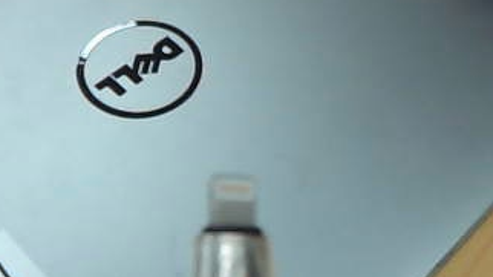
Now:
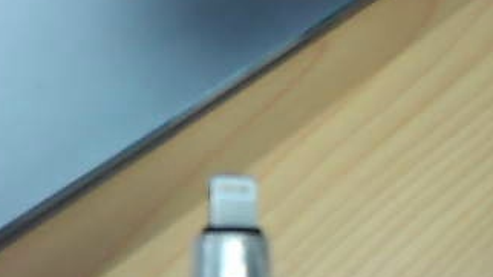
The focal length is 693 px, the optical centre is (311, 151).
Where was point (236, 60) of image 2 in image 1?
[450, 230]
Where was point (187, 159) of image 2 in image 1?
out of view
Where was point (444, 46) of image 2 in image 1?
out of view
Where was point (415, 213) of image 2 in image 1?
out of view
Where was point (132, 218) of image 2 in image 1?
out of view
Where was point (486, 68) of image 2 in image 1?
out of view
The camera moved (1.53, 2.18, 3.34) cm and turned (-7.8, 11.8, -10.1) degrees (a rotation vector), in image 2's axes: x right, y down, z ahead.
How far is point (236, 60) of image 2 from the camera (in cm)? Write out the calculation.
Same point in image 1: (450, 230)
Lens distortion: small
Corrected for the turn = (450, 230) rotated by (7.8, -11.8, 10.1) degrees = (298, 145)
Parallax in y = 145 − 60 = 85 px
Pixels from centre = 145 − 151 = -6 px
Depth = (focal length × move down − pixels from centre × move ahead) / parallax = (693 × 2.18 − (-6) × 3.34) / 85 = (1510.74 − (-20.04)) / 85 = 1530.78 / 85 = 18.0 cm
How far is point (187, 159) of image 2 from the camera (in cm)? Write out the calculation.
Same point in image 1: out of view, so can't triangulate
Depth ≈ 18.4 cm
